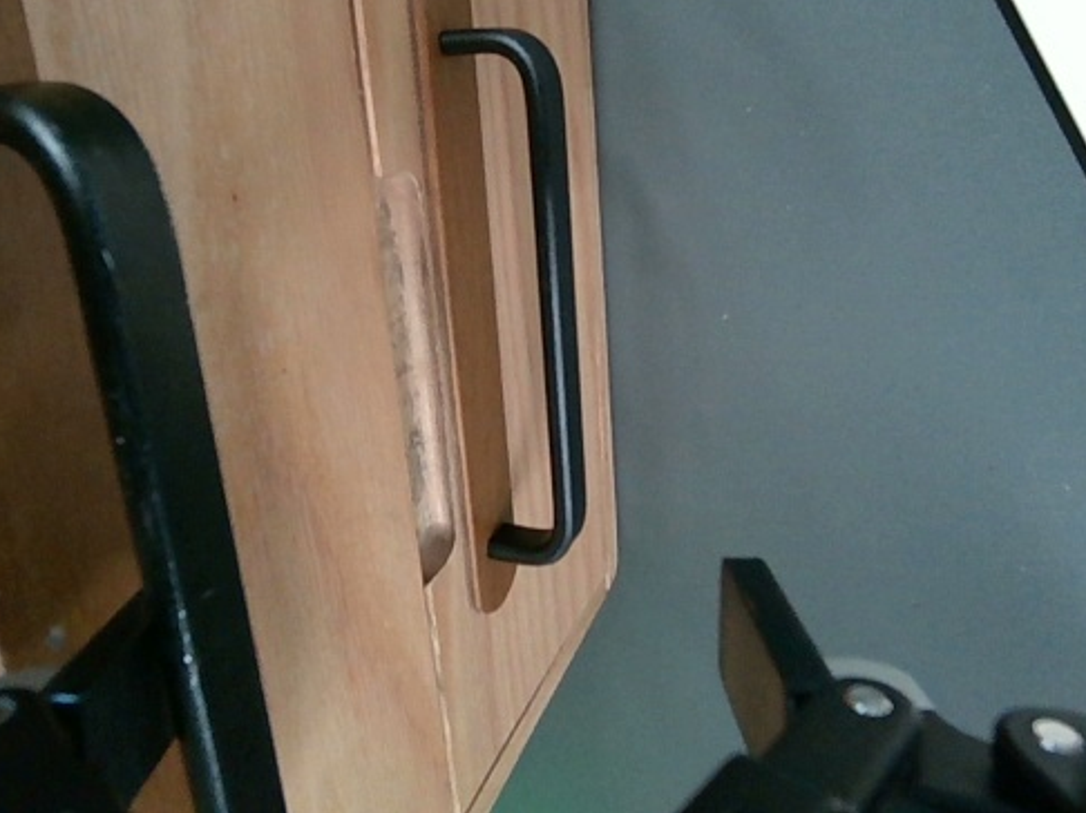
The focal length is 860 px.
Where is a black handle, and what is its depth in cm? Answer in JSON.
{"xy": [77, 139], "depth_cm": 11.1}
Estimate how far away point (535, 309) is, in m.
0.300
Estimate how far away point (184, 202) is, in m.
0.165
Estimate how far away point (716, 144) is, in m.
0.351
